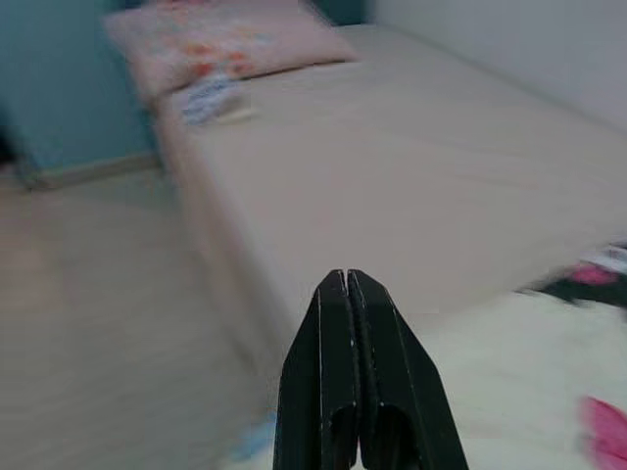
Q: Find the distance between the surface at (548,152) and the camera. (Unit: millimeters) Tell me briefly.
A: 764 millimeters, roughly.
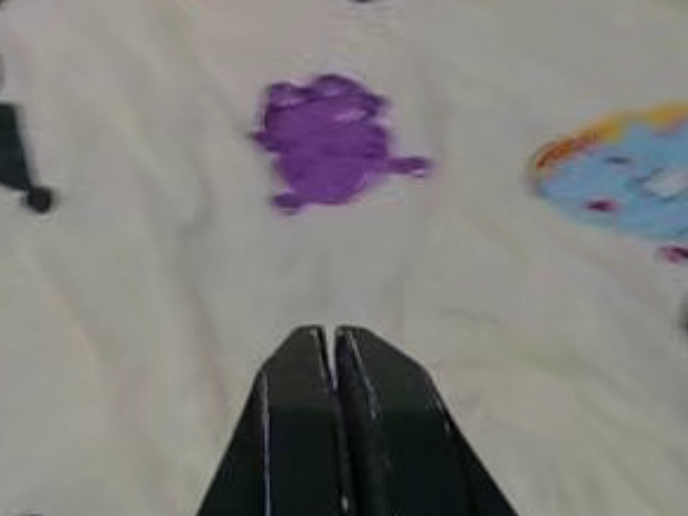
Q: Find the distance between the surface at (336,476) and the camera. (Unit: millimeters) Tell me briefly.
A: 82 millimeters, roughly.
